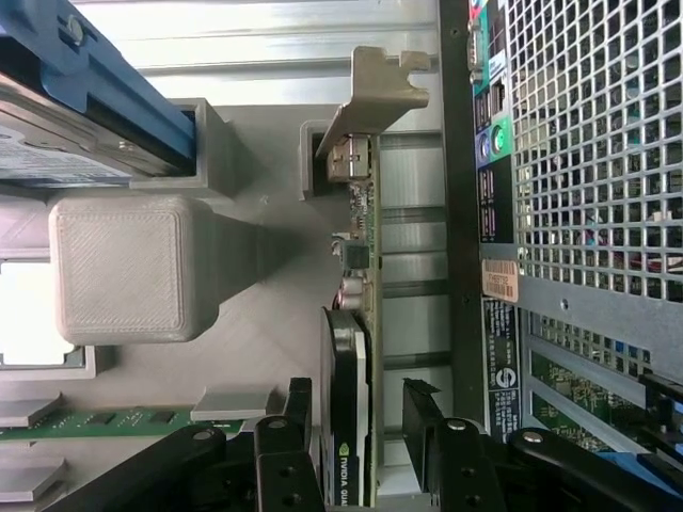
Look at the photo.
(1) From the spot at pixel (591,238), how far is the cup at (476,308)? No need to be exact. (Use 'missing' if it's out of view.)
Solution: missing
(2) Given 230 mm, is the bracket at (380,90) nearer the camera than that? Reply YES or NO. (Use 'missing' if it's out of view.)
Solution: YES.
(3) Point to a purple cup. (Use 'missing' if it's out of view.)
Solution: missing
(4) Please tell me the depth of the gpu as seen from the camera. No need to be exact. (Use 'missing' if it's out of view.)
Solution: It's roughly 146 mm from the lens.
